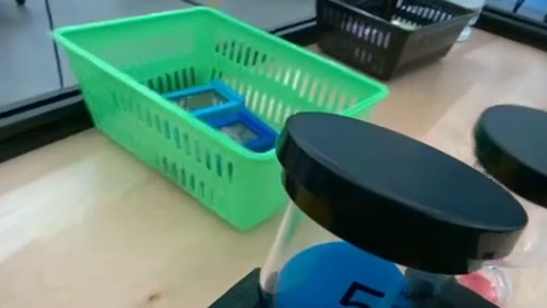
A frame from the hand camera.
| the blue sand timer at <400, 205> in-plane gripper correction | right by 0.5 cm and up by 3.5 cm |
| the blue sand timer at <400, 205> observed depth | 6.1 cm |
